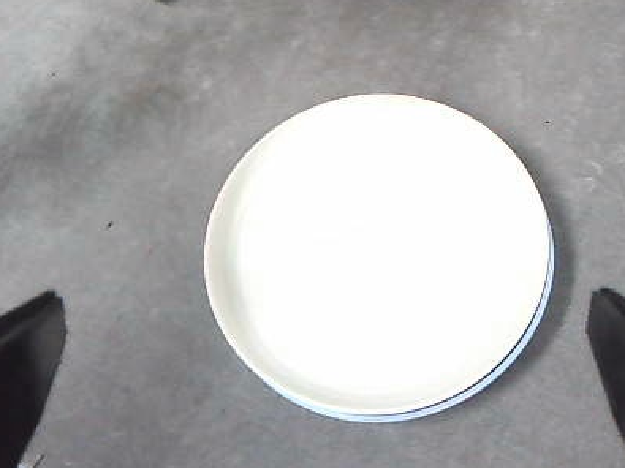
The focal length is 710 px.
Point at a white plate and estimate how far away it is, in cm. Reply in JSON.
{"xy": [378, 245], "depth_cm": 44.5}
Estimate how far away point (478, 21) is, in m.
0.545
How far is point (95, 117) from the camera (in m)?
0.573
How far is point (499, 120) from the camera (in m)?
0.489
